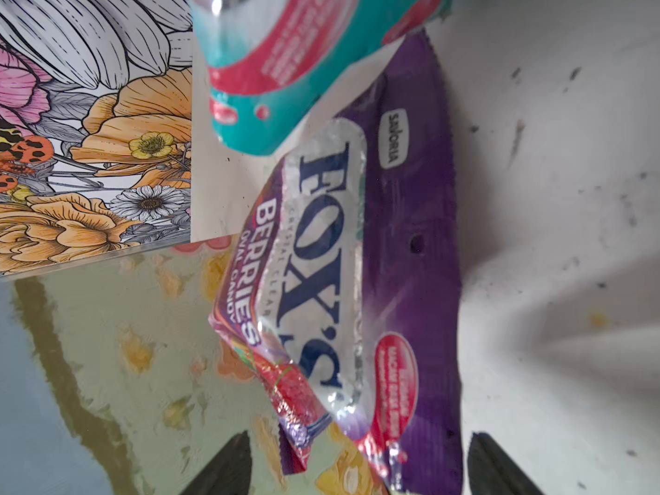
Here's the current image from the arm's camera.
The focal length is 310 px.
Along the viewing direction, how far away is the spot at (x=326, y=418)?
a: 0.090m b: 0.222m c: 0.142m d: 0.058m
c
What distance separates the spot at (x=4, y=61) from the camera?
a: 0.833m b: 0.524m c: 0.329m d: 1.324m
c
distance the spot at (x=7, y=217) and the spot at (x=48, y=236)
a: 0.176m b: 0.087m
b
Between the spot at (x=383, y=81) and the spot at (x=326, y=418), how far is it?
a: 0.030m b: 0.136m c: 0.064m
b
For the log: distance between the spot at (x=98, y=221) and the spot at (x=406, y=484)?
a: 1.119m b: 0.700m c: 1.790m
b
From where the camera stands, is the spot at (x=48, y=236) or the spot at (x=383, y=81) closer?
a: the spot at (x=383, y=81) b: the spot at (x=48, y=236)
a
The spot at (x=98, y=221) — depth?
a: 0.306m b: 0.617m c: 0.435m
b
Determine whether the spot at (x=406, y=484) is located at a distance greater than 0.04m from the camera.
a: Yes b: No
a
